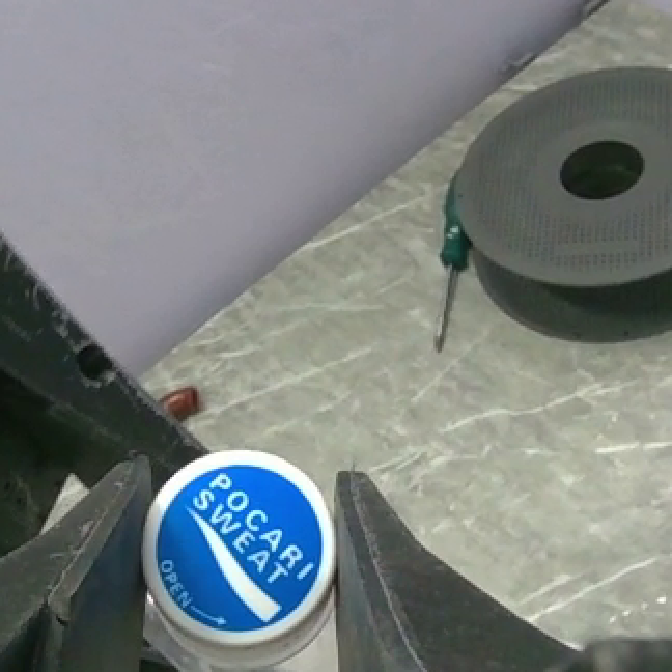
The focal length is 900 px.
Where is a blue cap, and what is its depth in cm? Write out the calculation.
Location: (239, 527)
Opposite edges: (238, 451), (238, 664)
Apparent size = 664 - 451 = 213 px
Physical size ≈ 3.1 cm
Distance = focal length · physical size / apparent size = 900 · 3.1 / 213 = 13.1 cm
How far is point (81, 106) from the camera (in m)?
0.620
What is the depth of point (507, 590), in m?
0.544
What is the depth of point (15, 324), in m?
0.176
